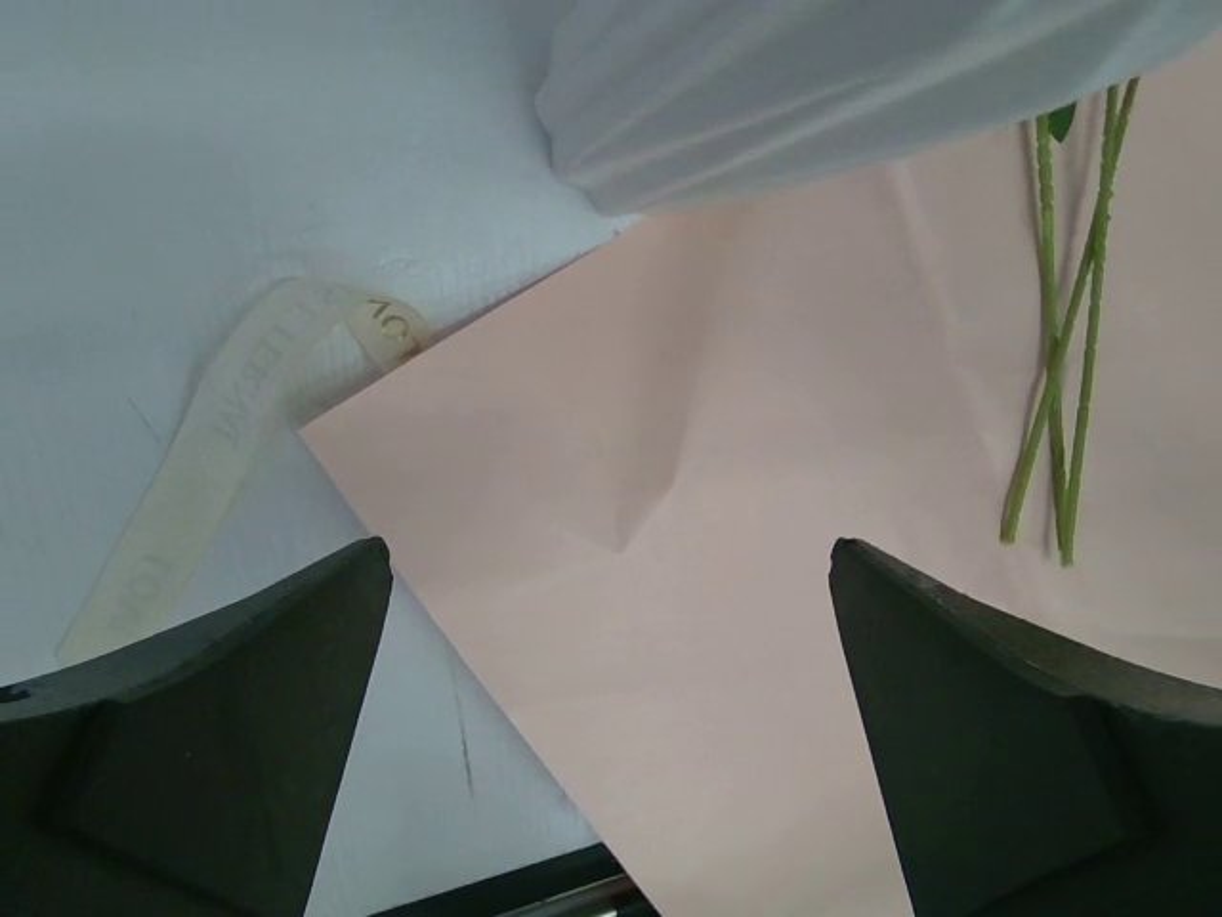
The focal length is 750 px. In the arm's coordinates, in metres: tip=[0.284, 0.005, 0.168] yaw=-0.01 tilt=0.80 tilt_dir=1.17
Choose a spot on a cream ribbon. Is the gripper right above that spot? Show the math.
Cream ribbon: pixel (159, 553)
Going straight down, the gripper lands at: (467, 456)
Offset right in the picture: about -0.108 m
Offset up in the picture: about -0.029 m
Picture right, in the arm's axes = (cos(yaw), sin(yaw)) = (cos(-0.01), sin(-0.01)) = (1.000, -0.010)
Picture up, in the arm's axes = (-sin(yaw), cos(yaw)) = (0.010, 1.000)
Move = offset right * picture right + offset up * picture up = -0.108 * (1.000, -0.010) + (-0.029) * (0.010, 1.000) = (-0.108, -0.028) m
New position = tip + move = (0.284, 0.005) + (-0.108, -0.028) = (0.176, -0.023) m
Distance to move = sqrt((-0.108)^2 + (-0.028)^2) = 0.112 m
Lined up (within 0.02 m)? 0.112 >= 0.02, so no
